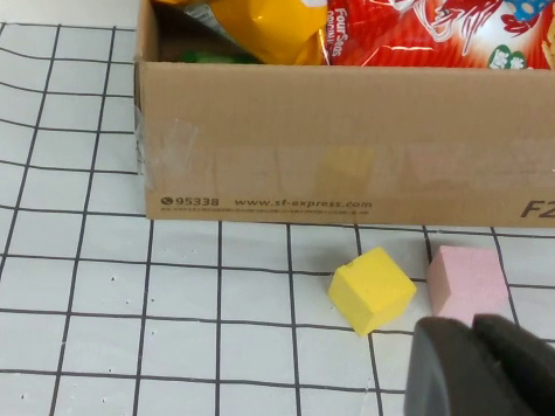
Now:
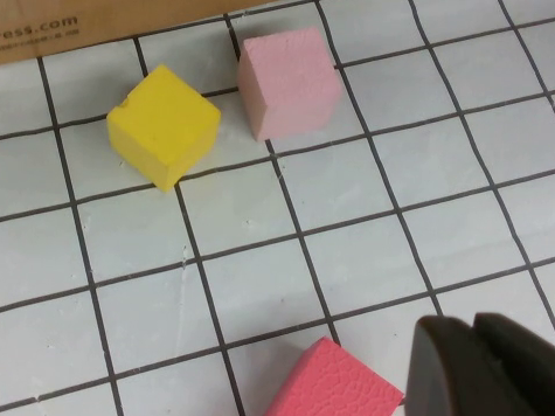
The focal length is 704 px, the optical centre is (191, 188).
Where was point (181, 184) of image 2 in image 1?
[373, 334]
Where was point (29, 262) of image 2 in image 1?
[257, 356]
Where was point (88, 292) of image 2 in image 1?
[293, 389]
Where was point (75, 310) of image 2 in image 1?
[282, 398]
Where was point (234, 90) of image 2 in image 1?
[422, 280]
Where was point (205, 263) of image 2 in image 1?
[382, 394]
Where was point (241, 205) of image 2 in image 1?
hidden
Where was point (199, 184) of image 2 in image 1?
[386, 338]
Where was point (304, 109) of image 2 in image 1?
[477, 303]
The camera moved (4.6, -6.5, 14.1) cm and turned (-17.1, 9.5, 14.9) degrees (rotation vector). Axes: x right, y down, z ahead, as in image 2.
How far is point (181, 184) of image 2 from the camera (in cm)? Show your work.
In image 1: (373, 334)
Lens distortion: small
Corrected for the turn = (373, 334) rotated by (17.1, -9.5, -14.9) degrees = (255, 88)
Shift in y = 88 - 184 = -96 px
Pixels from centre = 88 - 188 = -100 px
Depth = (focal length * move down - pixels from centre * move ahead) / shift = (704 * (-6.5) - (-100) * 14.1) / (-96) = (-4576 - (-1410)) / (-96) = -3166 / (-96) = 33.0 cm
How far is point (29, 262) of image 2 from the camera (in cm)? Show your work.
In image 1: (257, 356)
Lens distortion: small
Corrected for the turn = (257, 356) rotated by (17.1, -9.5, -14.9) degrees = (153, 137)
Shift in y = 137 - 262 = -125 px
Pixels from centre = 137 - 188 = -51 px
Depth = (focal length * move down - pixels from centre * move ahead) / shift = (704 * (-6.5) - (-51) * 14.1) / (-125) = (-4576 - (-719.1)) / (-125) = -3856.9 / (-125) = 30.9 cm
